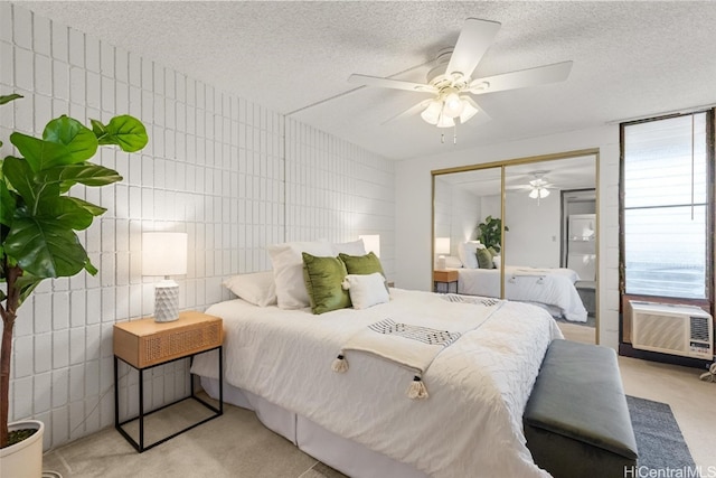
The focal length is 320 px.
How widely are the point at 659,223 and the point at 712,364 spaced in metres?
1.33

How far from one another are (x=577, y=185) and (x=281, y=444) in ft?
12.7

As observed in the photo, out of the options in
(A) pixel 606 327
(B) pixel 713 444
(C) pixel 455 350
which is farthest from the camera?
(A) pixel 606 327

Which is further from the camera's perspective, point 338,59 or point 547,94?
point 547,94

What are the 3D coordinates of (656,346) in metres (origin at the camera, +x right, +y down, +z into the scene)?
(2.78, 1.00, 2.95)

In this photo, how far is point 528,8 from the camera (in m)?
1.67

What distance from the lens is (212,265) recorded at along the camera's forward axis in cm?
259

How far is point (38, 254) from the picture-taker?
109 centimetres

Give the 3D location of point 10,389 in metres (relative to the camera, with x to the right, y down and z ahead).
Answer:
(-1.83, 0.79, 1.67)

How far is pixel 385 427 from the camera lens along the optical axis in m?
1.43

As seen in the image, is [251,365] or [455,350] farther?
[251,365]

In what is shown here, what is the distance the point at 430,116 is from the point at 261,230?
1.78 meters

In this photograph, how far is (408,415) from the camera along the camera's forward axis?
1.38m

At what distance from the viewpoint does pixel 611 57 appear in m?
2.13

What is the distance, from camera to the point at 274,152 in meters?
3.10

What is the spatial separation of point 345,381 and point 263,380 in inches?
25.7

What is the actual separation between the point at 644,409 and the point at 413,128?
3.08 m

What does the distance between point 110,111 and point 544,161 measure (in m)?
4.19

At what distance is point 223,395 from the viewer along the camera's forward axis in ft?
7.72

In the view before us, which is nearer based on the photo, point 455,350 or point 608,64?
point 455,350

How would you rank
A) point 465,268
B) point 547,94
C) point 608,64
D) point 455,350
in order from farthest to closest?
point 465,268, point 547,94, point 608,64, point 455,350

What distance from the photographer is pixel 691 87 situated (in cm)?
255

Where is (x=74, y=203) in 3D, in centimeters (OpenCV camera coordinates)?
(-108, -14, 121)
